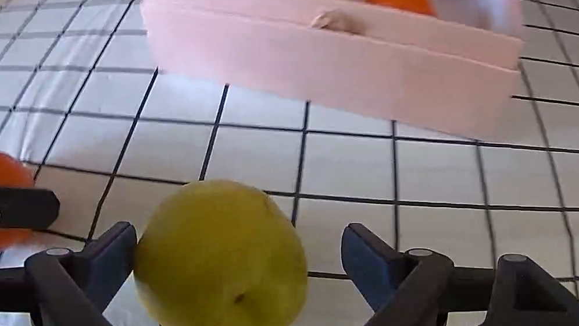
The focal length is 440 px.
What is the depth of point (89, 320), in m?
0.066
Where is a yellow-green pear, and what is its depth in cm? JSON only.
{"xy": [221, 265], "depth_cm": 11.0}
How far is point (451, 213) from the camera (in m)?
0.185
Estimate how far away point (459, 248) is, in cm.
17.3
